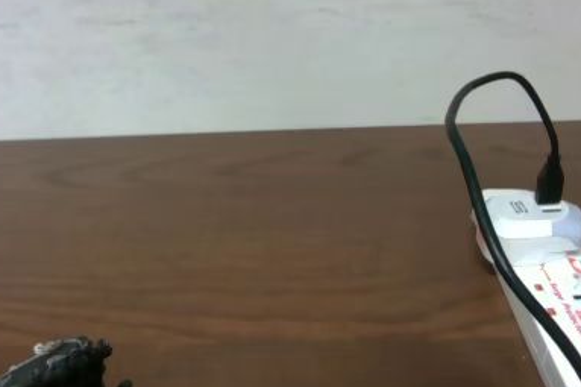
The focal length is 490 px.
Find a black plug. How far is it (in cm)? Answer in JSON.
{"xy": [549, 184], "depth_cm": 33.9}
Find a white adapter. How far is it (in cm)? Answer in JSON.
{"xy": [540, 229], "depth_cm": 32.3}
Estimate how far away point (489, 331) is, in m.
0.322
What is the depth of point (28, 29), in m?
0.561
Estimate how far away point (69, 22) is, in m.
0.557
